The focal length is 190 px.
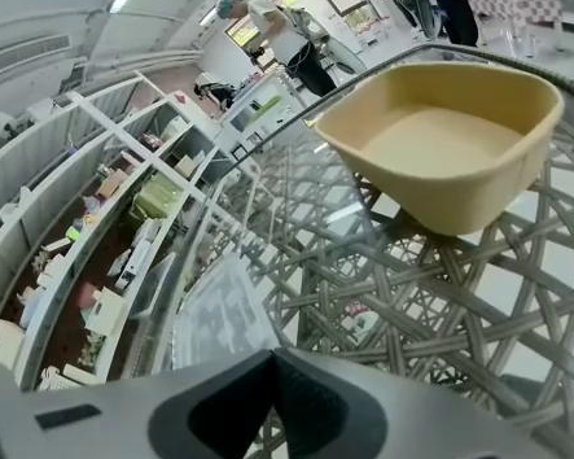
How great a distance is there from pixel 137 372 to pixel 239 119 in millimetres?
2098

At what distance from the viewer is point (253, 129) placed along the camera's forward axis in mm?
1535

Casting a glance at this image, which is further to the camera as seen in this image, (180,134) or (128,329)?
(180,134)

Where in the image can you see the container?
(219, 311)

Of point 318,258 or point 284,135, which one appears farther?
point 284,135

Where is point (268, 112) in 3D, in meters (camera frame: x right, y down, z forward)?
(-0.130, -0.923, 1.438)

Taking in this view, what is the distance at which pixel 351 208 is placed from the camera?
0.17m

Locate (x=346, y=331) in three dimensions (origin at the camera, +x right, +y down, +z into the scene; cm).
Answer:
(3.9, 6.3, 11.2)

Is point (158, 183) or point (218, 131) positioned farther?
point (218, 131)

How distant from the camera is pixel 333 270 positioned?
0.479ft

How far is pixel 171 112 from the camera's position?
2.04 m

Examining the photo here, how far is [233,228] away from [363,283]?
22.5cm

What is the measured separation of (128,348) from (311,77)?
8.566ft

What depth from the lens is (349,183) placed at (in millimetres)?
194

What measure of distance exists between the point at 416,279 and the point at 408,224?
4.1 cm

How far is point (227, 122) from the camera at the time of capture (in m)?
1.43

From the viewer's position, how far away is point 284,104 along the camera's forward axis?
1402mm

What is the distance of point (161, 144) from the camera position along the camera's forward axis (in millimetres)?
1675
